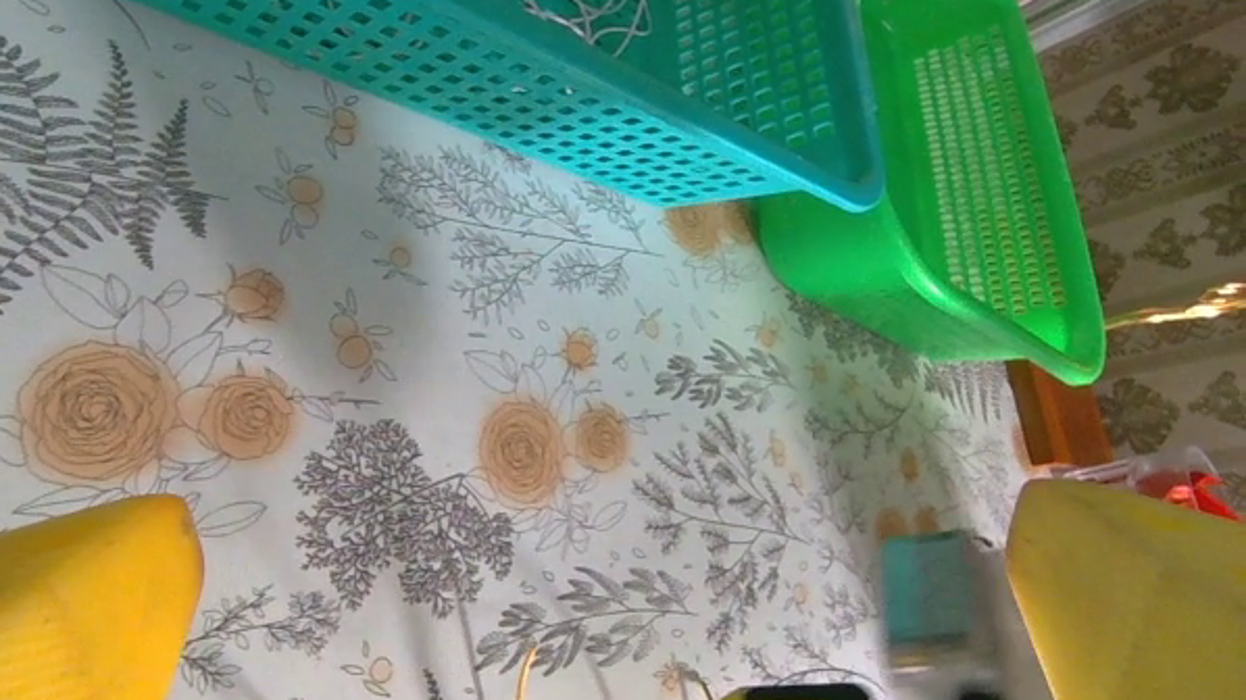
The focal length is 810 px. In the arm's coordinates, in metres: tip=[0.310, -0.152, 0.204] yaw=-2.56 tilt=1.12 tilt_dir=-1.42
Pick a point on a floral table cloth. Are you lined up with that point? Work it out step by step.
Floral table cloth: pixel (480, 409)
Going straight down, the gripper lands at: (150, 618)
Error right in the picture ≈ 0.100 m
Error up in the picture ≈ 0.077 m
Picture right, in the arm's axes = (cos(yaw), sin(yaw)) = (cos(-2.56), sin(-2.56)) = (-0.836, -0.549)
Picture up, in the arm's axes = (-sin(yaw), cos(yaw)) = (0.549, -0.836)
Move = error right · picture right + error up · picture up = 0.100 · (-0.836, -0.549) + 0.077 · (0.549, -0.836) = (-0.041, -0.119) m
Target = tip + move = (0.310, -0.152) + (-0.041, -0.119) = (0.269, -0.271) m
Distance to move = √((-0.041)² + (-0.119)²) = 0.126 m
Lined up (within 0.02 m)? 0.126 ≥ 0.02, so no
